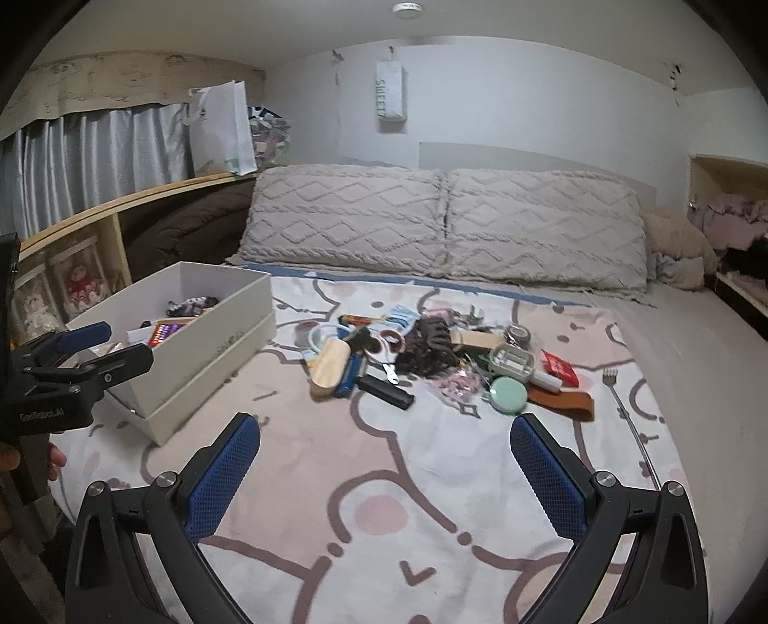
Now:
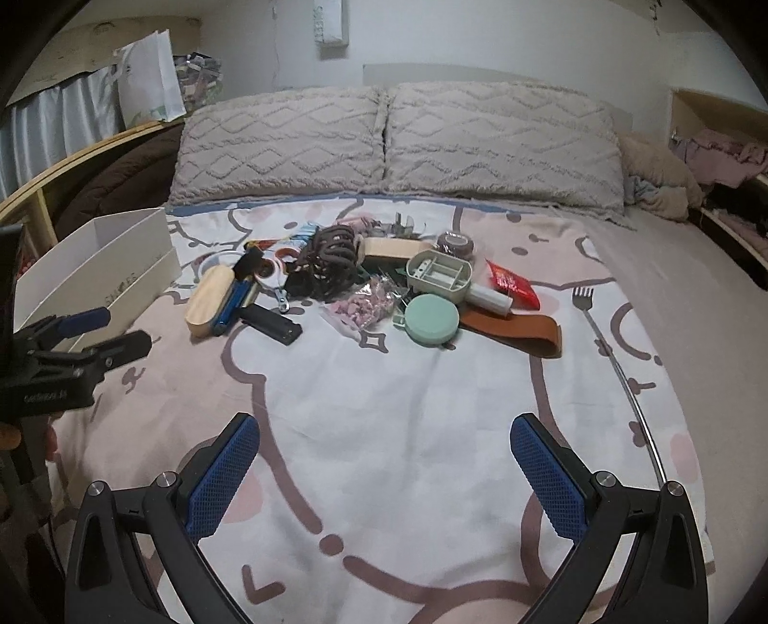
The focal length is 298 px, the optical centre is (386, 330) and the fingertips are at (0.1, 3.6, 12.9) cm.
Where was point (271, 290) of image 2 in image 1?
[379, 364]
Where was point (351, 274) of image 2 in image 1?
[449, 359]
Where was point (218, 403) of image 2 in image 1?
[358, 452]
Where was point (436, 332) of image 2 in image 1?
[513, 405]
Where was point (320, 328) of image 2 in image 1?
[428, 398]
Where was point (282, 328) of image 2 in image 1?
[397, 396]
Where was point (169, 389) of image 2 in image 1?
[304, 438]
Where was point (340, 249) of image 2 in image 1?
[443, 340]
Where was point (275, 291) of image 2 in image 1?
[383, 365]
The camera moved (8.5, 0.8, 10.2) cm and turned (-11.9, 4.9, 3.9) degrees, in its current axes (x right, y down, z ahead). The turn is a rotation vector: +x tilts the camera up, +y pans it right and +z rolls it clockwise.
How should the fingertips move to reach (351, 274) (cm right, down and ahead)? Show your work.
Same point in image 1: (449, 359)
Lens distortion: small
With the camera's turn undone = (449, 359) rotated by (11.9, -4.9, -3.9) degrees = (423, 293)
Shift in x = 423 - 351 = 72 px
Pixels from centre = 423 - 386 = 37 px
Depth = (focal length · move right - pixels from centre · move ahead) / shift = (298 · 8.5 - 37 · 10.2) / 72 = (2533 - 377.4) / 72 = 2155.6 / 72 = 29.9 cm
Right of the camera = (x - centre x) · depth / focal length = (351 - 386) · 29.9 / 298 = -3.5 cm
Down from the camera = (y - centre y) · depth / focal length = (274 - 330) · 29.9 / 298 = -5.6 cm
From the fingertips = (right, down, depth) - fingertips = (-3.5, -5.6, 29.9) - (0.1, 3.6, 12.9) = (-3.6, -9.2, 17.0) cm
Between the fingers? no
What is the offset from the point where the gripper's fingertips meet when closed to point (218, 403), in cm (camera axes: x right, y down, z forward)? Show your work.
Same point in image 1: (358, 452)
Lens distortion: too large to triangulate
Estimated depth ≈ 20.3 cm
Right of the camera ≈ -13.3 cm
Down from the camera ≈ 5.8 cm
From the fingertips = (right, down, depth) - fingertips = (-13.3, 5.8, 20.3) - (0.1, 3.6, 12.9) = (-13.4, 2.2, 7.4) cm
Between the fingers? no
